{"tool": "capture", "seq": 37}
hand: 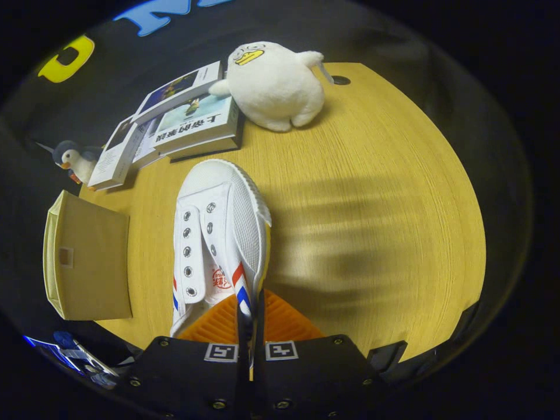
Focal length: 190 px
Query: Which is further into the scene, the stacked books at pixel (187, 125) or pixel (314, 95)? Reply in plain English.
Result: That's the stacked books at pixel (187, 125).
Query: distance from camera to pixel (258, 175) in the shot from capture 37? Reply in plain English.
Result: It's roughly 30.0 cm from the lens.
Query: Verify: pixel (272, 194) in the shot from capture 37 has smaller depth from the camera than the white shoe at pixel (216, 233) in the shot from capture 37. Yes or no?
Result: No.
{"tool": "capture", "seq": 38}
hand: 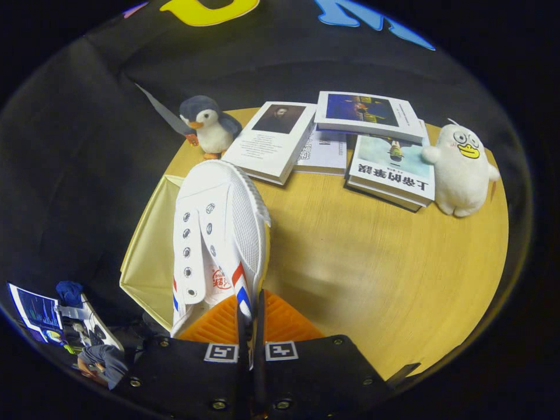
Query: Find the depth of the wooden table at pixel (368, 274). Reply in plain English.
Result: Close to 32.0 cm.
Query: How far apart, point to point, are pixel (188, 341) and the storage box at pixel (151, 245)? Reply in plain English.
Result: It comes to 34.0 cm.
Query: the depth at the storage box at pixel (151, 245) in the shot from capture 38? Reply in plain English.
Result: About 31.8 cm from the camera.
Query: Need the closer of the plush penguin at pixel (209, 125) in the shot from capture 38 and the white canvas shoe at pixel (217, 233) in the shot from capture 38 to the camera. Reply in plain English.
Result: The white canvas shoe sits closer.
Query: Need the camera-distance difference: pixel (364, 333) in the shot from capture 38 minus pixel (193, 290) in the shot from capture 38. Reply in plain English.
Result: 14.6 cm more distance.
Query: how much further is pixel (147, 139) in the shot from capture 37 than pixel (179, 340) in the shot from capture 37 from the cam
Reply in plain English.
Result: The gap is 31.9 cm.
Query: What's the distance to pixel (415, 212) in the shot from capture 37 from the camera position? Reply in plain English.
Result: 22.7 cm.
